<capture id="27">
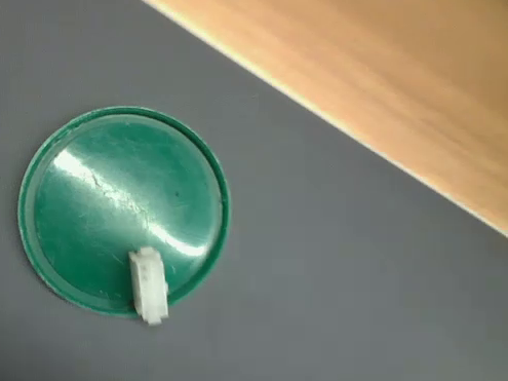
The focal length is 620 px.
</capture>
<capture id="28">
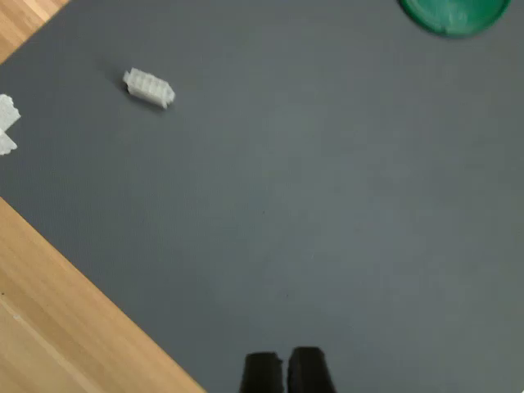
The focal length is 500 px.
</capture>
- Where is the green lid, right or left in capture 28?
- right
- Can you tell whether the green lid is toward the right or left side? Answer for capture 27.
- left
